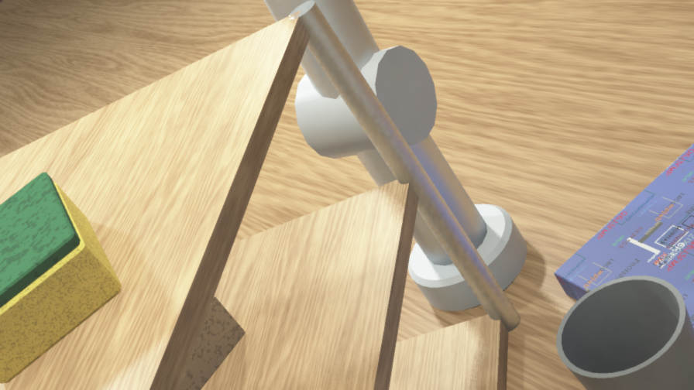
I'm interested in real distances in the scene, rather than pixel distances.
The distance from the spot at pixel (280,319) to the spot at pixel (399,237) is 8.9cm.
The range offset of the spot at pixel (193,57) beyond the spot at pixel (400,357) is 88.7cm.
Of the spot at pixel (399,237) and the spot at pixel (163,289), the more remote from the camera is the spot at pixel (399,237).
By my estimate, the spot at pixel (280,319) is 62.0cm from the camera.
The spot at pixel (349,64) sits 61.9cm from the camera.
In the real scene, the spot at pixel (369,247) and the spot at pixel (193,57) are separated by 107.8cm, point to point.
